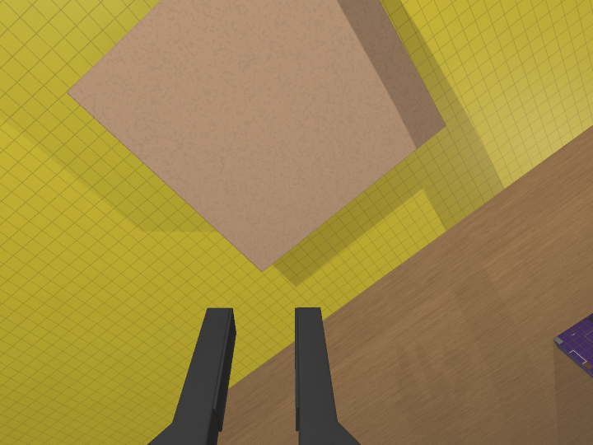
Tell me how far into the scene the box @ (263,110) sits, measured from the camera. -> 26.3 centimetres
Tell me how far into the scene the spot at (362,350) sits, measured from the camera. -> 176.4 centimetres
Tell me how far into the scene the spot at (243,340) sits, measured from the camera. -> 45.9 centimetres
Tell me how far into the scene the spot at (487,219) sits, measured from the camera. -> 156.3 centimetres
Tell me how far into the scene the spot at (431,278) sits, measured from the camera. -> 164.9 centimetres
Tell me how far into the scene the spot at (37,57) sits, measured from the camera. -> 29.0 centimetres
